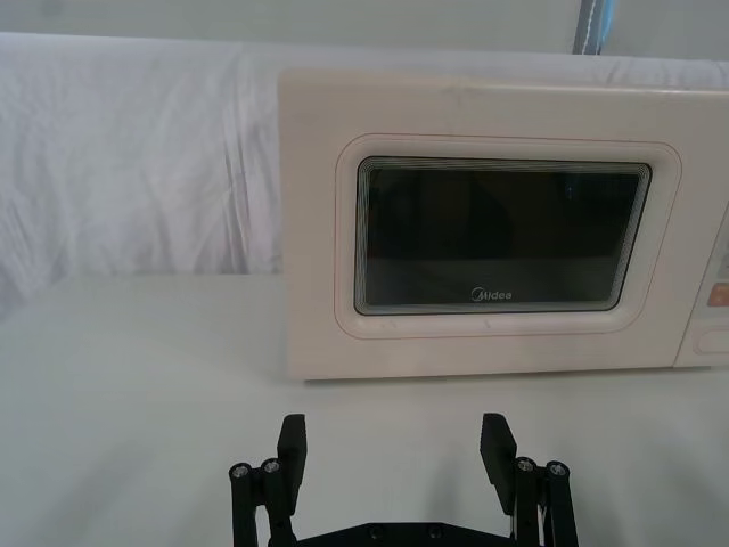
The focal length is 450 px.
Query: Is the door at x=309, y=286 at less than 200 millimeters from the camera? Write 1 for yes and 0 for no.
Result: 0
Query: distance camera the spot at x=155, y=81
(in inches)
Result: 23.5
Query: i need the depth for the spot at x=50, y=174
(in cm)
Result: 62.5
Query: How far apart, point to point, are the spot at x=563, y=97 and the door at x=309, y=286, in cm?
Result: 22.5
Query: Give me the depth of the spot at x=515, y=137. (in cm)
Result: 31.7
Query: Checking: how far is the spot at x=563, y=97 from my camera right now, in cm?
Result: 31.0
